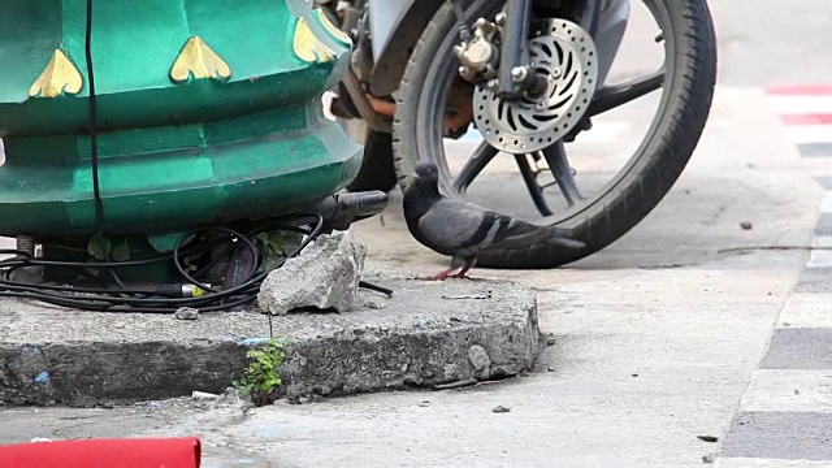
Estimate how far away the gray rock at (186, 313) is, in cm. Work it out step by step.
Edge pixels: (173, 314), (199, 314)
Real span ≈ 6.9 cm
Span in the image = 199 - 173 = 26 px
Focal length ≈ 3320 px
Distance = focal length · real span / span in the image = 3320 · 6.9 / 26 = 881.1 cm
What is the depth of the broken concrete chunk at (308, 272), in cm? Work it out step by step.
Edge pixels: (264, 278), (361, 278)
Real span ≈ 25.6 cm
Span in the image = 361 - 264 = 97 px
Distance = focal length · real span / span in the image = 3320 · 25.6 / 97 = 876.2 cm
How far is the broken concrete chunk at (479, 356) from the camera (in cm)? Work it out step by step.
Edge pixels: (472, 345), (484, 370)
Real span ≈ 7.3 cm
Span in the image = √((484 - 472)² + (370 - 345)²) = 28 px
Distance = focal length · real span / span in the image = 3320 · 7.3 / 28 = 865.6 cm
